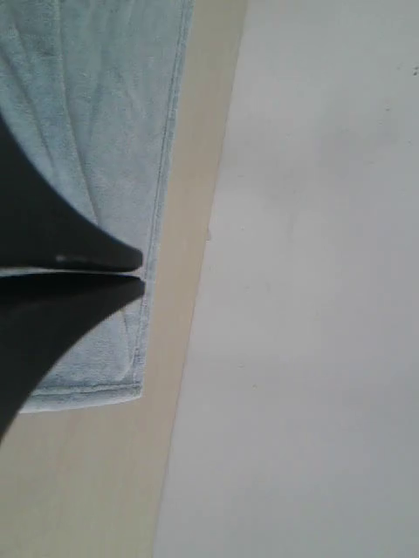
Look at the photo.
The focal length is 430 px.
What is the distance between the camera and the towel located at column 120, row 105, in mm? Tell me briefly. Looks like 495 mm.
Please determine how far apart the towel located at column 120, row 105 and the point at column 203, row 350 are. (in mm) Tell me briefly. Estimated: 385 mm.
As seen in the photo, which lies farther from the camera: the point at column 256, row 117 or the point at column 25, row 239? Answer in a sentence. The point at column 256, row 117 is the farther one.
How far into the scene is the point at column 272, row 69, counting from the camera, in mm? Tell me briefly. 766 mm from the camera.
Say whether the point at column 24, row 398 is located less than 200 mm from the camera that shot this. yes
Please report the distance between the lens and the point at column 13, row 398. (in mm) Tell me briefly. Roughly 63 mm from the viewpoint.
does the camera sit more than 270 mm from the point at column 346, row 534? yes
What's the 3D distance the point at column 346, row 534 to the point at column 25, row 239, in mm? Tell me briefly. roughly 598 mm
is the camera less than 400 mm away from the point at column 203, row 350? no
